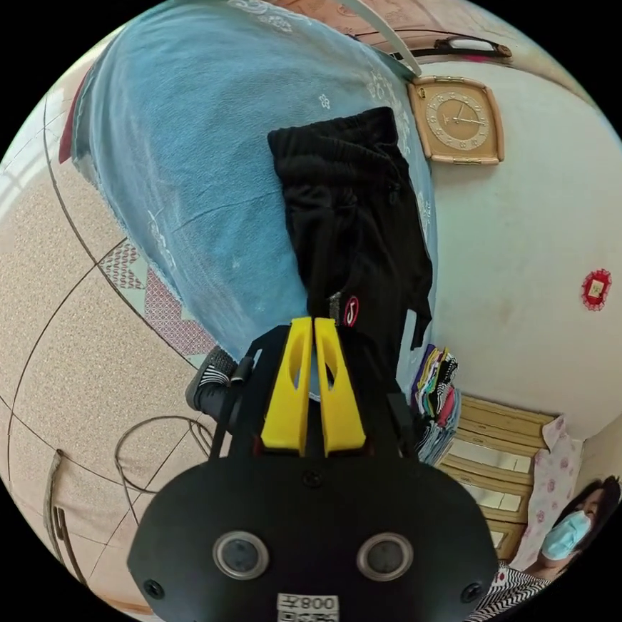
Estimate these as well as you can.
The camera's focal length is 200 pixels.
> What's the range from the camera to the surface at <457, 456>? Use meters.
1.458 meters
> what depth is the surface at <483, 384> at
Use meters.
1.518 meters
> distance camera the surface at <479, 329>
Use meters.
1.207 meters
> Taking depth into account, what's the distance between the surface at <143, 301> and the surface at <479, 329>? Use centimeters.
199.8 centimeters
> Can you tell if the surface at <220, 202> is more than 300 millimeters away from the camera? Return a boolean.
false
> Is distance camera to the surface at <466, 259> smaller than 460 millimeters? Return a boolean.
false
